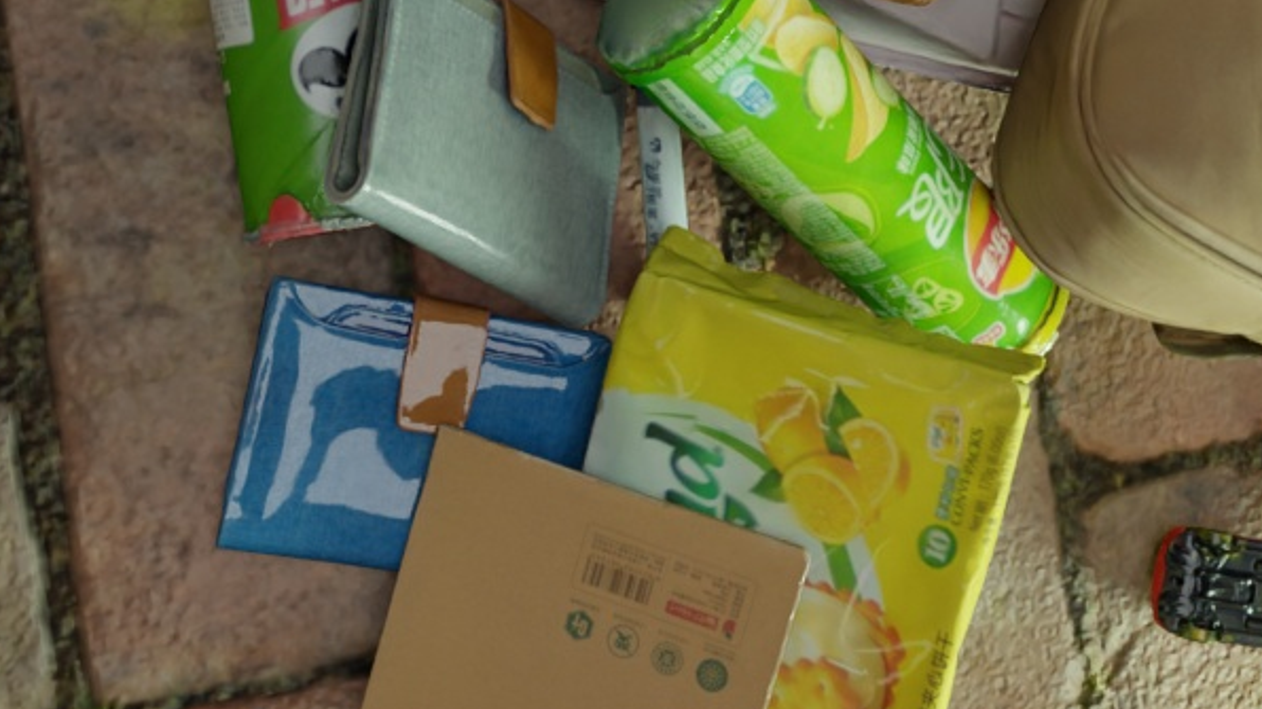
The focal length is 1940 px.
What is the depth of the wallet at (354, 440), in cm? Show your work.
Endpoints: (243, 407), (581, 467)
Actual size ≈ 13.0 cm
Apparent size = sqrt((581 - 243)^2 + (467 - 407)^2) = 343 px
Distance = focal length * actual size / apparent size = 1940 * 13.0 / 343 = 73.5 cm
